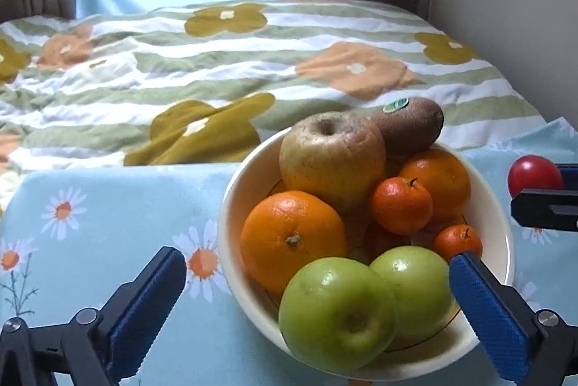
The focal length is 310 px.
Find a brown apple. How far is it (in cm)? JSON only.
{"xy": [332, 160], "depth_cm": 18.2}
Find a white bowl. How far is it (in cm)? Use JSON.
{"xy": [240, 180], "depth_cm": 20.2}
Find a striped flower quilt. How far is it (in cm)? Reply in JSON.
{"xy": [168, 73], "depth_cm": 67.9}
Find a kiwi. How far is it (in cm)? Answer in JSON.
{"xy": [410, 127], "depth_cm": 20.9}
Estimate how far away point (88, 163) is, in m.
0.473
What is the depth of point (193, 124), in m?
0.540
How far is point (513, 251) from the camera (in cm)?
17.7
